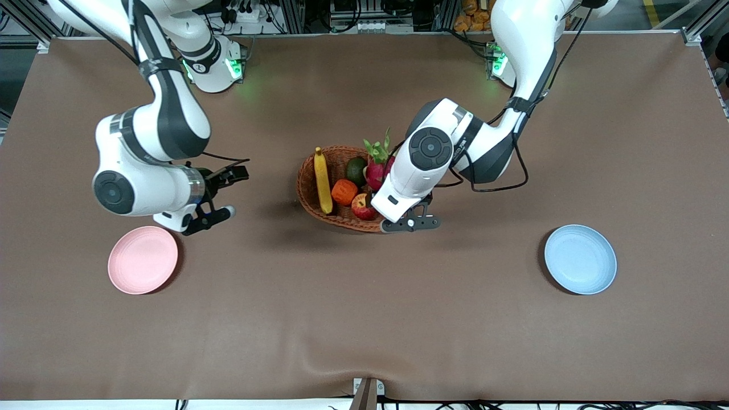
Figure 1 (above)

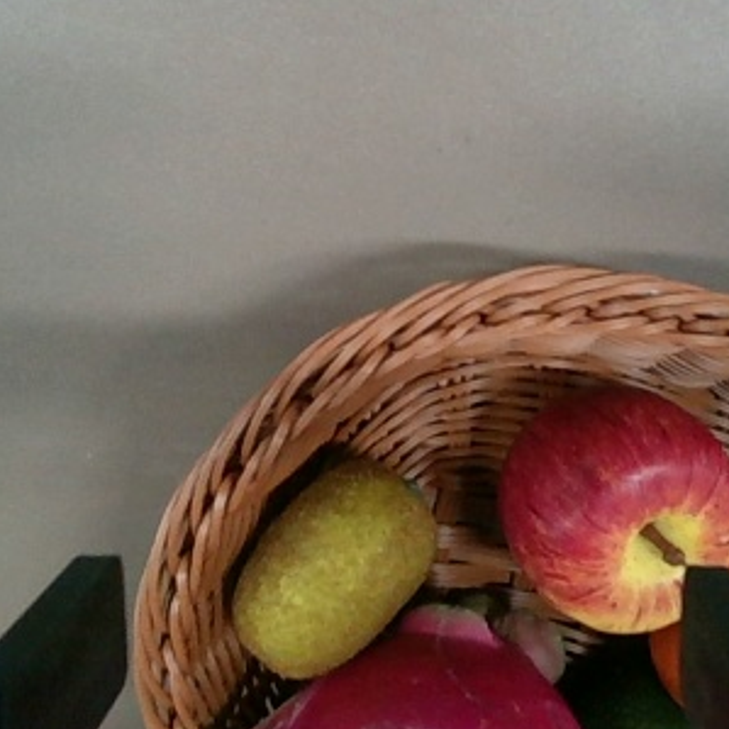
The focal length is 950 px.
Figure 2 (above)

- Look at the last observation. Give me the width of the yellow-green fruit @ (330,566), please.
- 0.045 metres.
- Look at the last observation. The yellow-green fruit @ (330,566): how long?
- 0.065 metres.
